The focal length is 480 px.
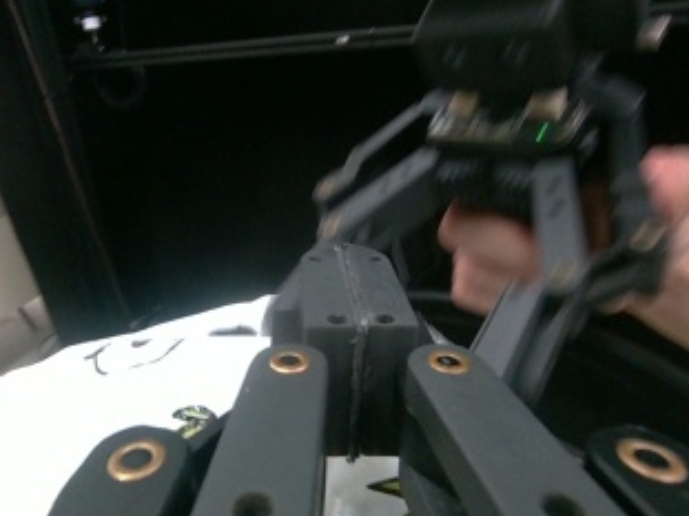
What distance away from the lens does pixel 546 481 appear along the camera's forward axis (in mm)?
54

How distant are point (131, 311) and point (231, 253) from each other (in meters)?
0.481

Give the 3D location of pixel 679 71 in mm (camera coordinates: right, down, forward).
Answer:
(639, -358, 985)

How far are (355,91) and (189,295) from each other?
92.5 cm

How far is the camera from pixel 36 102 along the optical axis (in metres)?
1.247

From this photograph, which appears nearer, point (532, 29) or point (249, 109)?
point (532, 29)

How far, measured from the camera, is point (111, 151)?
1458 millimetres

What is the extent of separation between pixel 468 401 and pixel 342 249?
8.3 centimetres

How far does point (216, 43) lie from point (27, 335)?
1501 millimetres

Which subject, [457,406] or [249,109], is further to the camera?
[249,109]

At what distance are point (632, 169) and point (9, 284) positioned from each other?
1.898 meters

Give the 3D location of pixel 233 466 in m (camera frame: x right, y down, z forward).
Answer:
(-0.013, 0.024, 0.054)

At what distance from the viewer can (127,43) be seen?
4.349ft

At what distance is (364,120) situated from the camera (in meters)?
1.187

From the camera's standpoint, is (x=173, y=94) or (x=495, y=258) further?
(x=173, y=94)

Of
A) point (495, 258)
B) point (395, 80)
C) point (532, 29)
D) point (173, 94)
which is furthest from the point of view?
point (173, 94)

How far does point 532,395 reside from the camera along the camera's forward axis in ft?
0.389

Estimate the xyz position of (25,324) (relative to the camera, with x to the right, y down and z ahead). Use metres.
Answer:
(-1.403, 0.293, 1.977)

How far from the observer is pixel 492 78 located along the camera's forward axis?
0.511ft

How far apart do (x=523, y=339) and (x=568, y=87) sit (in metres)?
0.087

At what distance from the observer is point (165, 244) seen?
62.31 inches

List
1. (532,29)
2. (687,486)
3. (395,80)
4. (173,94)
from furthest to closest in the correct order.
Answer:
(173,94) > (395,80) > (532,29) > (687,486)

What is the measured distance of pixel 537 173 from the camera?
0.494 feet
